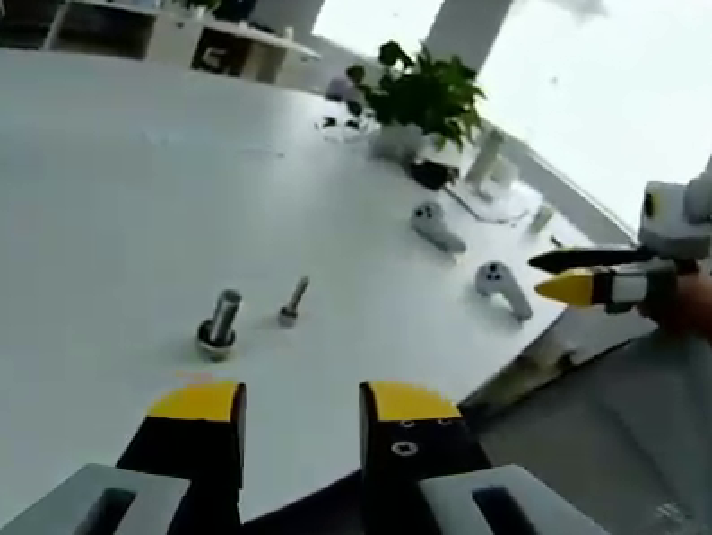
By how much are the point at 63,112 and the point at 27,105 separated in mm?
81

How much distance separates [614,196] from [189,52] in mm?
3428

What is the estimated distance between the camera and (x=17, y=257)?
0.27 m

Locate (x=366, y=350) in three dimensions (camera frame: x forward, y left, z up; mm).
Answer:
(425, -14, -94)

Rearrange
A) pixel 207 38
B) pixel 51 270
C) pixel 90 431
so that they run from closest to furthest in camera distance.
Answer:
pixel 90 431, pixel 51 270, pixel 207 38

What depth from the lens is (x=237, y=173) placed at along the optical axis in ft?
2.00

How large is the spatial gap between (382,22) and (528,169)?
7.447 ft

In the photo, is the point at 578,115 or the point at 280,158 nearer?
the point at 280,158

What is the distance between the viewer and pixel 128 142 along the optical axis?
0.52 meters

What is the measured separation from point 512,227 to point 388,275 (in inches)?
28.83

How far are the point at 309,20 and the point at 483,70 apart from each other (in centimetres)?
261.7

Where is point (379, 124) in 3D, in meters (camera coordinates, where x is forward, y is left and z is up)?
(1.053, -0.076, 0.410)

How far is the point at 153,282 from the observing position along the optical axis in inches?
13.75

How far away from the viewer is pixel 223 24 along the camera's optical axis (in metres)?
2.60

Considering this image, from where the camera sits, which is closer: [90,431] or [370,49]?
[90,431]

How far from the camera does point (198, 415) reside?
0.09 meters

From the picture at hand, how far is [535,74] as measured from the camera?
2.50 metres

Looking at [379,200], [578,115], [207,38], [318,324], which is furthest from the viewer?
[207,38]

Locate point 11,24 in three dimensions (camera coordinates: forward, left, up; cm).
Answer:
(241.7, 410.9, 285.1)

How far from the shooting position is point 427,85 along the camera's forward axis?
98.4 cm

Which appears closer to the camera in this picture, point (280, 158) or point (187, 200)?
point (187, 200)

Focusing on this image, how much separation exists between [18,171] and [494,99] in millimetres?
3159

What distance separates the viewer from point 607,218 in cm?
228.8
